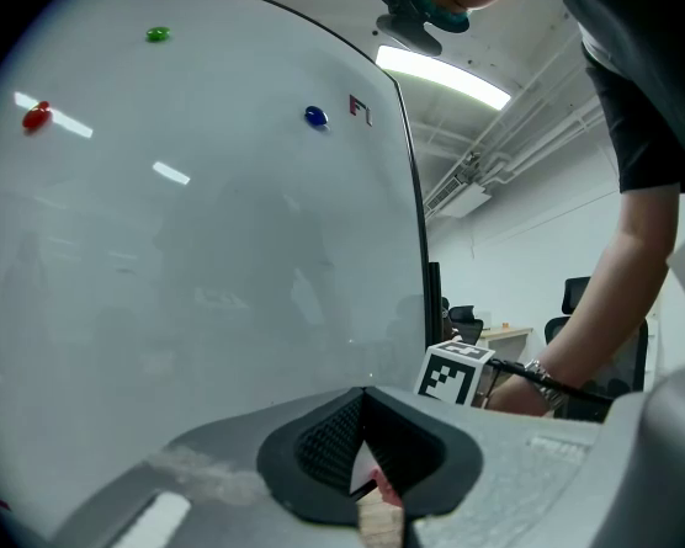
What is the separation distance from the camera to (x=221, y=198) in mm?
132

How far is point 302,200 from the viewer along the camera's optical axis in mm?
177

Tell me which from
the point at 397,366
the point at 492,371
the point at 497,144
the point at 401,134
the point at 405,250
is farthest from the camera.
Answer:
the point at 497,144

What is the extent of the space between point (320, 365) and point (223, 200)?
0.540ft

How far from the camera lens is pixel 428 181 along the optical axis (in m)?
2.874

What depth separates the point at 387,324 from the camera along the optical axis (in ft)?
0.732

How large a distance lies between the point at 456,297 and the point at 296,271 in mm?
3667

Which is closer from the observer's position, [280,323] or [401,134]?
[280,323]

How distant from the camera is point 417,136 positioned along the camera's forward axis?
82.88 inches

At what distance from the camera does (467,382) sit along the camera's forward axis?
134 mm

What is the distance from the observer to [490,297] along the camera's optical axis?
8.023 feet

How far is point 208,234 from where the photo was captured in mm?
124

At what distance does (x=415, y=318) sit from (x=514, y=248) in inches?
118.09

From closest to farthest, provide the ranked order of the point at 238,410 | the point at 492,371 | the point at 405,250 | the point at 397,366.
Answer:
the point at 238,410
the point at 492,371
the point at 397,366
the point at 405,250

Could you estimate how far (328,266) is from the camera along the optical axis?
18.4cm

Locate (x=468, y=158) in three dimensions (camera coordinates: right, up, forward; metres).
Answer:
(1.502, 1.459, 1.817)

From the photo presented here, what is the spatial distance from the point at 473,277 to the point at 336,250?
11.411 ft

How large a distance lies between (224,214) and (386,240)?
0.188 metres

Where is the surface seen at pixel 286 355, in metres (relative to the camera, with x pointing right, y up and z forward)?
(-0.048, -0.067, 0.144)

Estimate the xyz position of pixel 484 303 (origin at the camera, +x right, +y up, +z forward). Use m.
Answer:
(2.335, -0.451, 2.547)

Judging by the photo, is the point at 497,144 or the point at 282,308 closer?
the point at 282,308

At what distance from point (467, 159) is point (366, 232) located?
2.602 meters

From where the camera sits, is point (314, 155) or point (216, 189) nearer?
point (216, 189)
